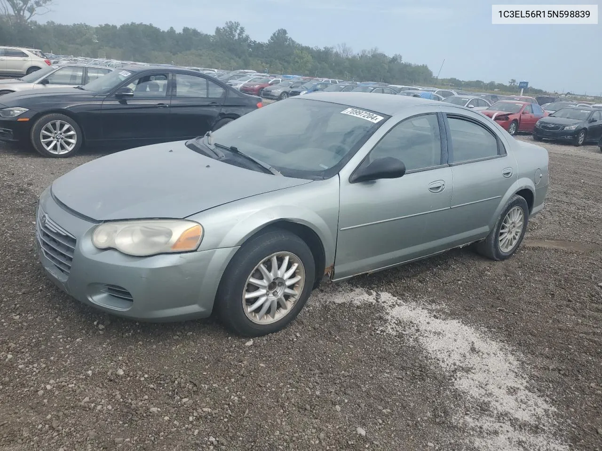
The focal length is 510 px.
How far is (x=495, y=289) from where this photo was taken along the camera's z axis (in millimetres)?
4461

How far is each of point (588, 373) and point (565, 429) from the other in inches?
28.0

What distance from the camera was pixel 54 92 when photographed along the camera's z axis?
25.6 ft

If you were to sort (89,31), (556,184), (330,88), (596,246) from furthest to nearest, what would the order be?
(89,31) > (330,88) > (556,184) > (596,246)

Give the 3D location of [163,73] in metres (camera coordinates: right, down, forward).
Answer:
(-2.29, -2.55, 8.45)

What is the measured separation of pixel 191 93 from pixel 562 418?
747cm

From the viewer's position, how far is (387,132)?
3811 mm

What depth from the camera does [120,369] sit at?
2.82m

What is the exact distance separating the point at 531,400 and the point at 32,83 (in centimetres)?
1067

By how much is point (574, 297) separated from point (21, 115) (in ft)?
24.6

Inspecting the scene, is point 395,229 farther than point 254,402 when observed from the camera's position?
Yes

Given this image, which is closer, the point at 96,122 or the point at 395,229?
the point at 395,229

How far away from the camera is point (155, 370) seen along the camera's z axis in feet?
9.33

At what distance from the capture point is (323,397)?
280 centimetres

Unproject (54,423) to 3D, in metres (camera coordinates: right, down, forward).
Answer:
(-1.16, 0.93, 2.38)

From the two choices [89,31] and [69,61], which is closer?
[69,61]

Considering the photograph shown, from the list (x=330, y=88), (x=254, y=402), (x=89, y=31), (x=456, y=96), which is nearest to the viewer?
(x=254, y=402)

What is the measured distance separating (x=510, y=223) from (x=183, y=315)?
11.4ft

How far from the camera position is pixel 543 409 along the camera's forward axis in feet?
9.54

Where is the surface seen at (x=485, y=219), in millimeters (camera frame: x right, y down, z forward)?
(1688, -58, 4633)

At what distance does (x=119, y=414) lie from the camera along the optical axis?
249 centimetres

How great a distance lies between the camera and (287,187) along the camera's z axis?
331 cm

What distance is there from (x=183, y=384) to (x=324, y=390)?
2.56 feet
